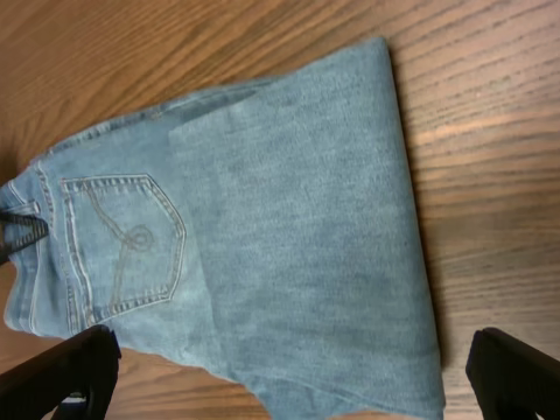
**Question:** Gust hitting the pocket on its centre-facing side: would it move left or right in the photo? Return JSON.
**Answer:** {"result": "left"}

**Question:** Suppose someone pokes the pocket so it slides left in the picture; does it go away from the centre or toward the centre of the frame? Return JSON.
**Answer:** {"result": "away from the centre"}

